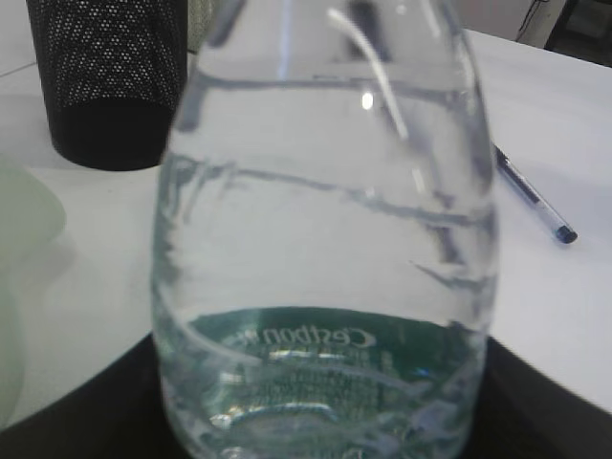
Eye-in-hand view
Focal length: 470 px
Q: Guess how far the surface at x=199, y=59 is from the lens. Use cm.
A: 39.2 cm.
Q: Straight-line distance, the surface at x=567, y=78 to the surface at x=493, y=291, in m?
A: 0.418 m.
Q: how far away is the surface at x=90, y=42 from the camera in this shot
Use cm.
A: 22.3 cm.
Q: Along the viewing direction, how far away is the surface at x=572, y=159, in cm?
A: 38.7 cm.
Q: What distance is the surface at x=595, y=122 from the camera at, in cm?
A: 45.9 cm.
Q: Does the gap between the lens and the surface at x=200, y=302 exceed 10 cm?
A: Yes.
